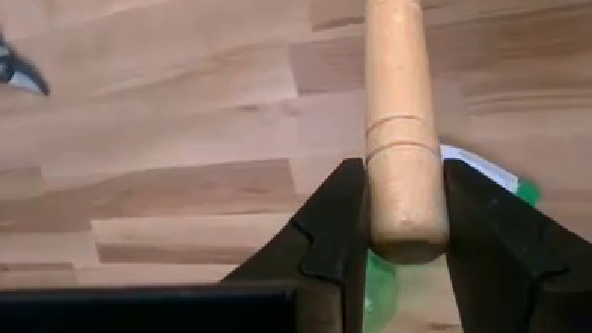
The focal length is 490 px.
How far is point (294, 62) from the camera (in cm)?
35.2
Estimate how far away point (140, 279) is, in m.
0.453
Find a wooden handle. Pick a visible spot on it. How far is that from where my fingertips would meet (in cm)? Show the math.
Where the fingertips would meet: pixel (411, 177), depth ≈ 10.9 cm
Wooden handle: pixel (402, 155), depth ≈ 9.8 cm
Forward = object depth − fingertip depth = 9.8 − 10.9 = -1.1 cm
Right of the fingertips ≈ -0.3 cm
Down from the fingertips ≈ -0.6 cm
Distance = √(forward² + right² + down²) = √((-1.1)² + (-0.3)² + (-0.6)²) = 1.3 cm
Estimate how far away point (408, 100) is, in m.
0.109
